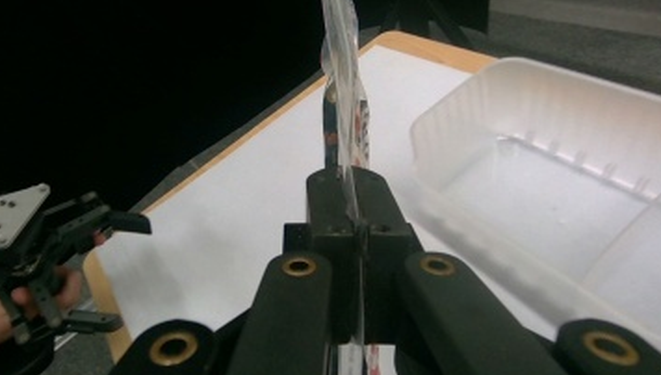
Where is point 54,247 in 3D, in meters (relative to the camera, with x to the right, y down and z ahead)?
(-0.253, 0.056, 0.356)

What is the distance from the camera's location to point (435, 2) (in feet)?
4.946

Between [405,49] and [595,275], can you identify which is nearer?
[595,275]

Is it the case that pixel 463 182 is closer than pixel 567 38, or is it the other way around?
pixel 463 182

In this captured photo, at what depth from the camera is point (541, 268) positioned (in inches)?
11.80

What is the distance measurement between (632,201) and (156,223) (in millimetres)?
502

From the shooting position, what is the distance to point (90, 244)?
14.87 inches

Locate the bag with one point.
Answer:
[342,95]

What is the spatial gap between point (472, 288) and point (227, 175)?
486 millimetres

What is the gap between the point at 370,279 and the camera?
0.079 meters

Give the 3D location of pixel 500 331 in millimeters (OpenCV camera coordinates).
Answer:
(23, 20, 57)

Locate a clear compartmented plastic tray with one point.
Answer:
[565,169]

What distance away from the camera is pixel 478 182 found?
1.352ft

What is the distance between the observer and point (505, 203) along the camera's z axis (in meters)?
0.388

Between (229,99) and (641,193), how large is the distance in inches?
51.75

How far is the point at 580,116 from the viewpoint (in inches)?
14.22

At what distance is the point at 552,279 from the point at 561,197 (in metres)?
0.108

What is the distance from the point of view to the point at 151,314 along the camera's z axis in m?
0.418
